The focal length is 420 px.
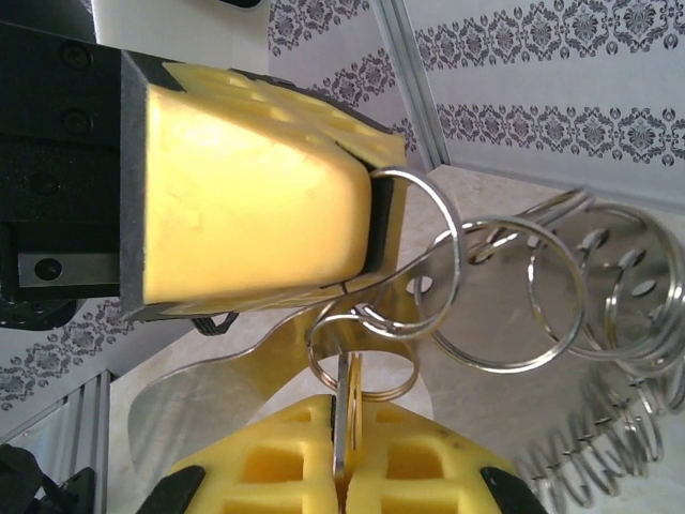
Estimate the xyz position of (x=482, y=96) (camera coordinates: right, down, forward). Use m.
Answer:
(0.226, -0.267, 0.680)

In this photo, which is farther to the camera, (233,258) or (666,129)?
(666,129)

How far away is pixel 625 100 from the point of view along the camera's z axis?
1.604ft

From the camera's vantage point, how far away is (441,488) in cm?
5.8

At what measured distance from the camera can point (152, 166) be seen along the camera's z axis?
0.06 metres

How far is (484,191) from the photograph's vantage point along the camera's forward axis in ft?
2.24

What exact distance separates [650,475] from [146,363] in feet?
2.14

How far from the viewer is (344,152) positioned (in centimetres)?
6.2

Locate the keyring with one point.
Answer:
(504, 311)

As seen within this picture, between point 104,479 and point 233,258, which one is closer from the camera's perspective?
point 233,258

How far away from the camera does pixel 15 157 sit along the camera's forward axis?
98 mm

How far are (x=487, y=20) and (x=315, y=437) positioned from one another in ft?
2.19

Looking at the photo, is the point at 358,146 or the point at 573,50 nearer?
the point at 358,146

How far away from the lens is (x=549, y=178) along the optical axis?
2.143ft

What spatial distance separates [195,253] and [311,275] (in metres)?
0.02

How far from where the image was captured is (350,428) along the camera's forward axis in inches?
2.82

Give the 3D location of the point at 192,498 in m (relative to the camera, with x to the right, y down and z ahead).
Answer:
(-0.020, 0.032, 0.056)
